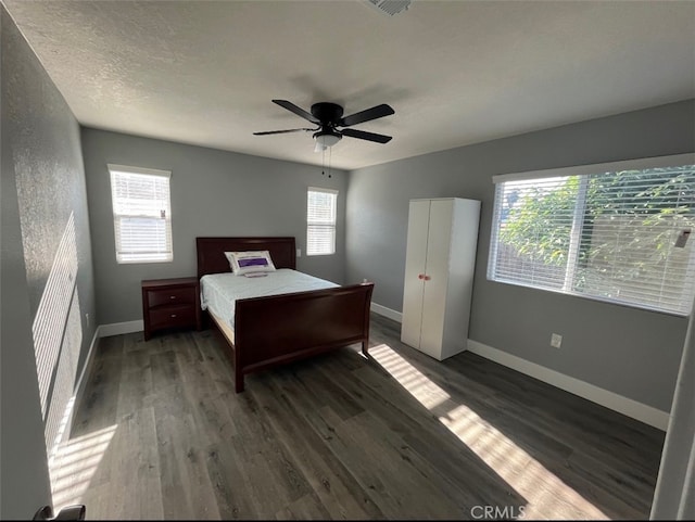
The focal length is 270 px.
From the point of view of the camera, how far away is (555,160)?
8.46 ft

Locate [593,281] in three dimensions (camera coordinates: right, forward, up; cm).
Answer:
(215, 240, -18)

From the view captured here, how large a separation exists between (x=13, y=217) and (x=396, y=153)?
12.0 feet

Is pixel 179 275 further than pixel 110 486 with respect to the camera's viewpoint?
Yes

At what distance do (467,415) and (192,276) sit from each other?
3689 mm

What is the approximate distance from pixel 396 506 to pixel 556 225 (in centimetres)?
284

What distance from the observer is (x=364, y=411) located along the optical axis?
1.99m

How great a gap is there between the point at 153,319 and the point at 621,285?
473 centimetres

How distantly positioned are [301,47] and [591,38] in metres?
1.52

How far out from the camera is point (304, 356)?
2.70 meters

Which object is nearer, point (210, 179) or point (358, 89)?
point (358, 89)

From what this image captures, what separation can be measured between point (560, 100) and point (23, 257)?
336 centimetres

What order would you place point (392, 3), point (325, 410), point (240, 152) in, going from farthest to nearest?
point (240, 152), point (325, 410), point (392, 3)

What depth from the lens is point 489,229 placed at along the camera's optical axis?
10.2ft

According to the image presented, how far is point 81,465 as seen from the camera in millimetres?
596

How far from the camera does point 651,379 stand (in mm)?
2143

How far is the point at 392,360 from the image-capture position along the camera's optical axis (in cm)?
299

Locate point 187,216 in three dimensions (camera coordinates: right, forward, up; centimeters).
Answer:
(-218, 374, 61)

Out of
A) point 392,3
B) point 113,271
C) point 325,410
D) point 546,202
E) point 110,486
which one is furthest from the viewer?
point 113,271

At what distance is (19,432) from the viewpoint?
2.70 feet

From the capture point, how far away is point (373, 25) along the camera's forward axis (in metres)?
1.39

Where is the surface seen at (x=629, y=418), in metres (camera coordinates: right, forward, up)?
(2.23, 2.18, -1.25)

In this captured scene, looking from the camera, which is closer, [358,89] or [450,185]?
[358,89]
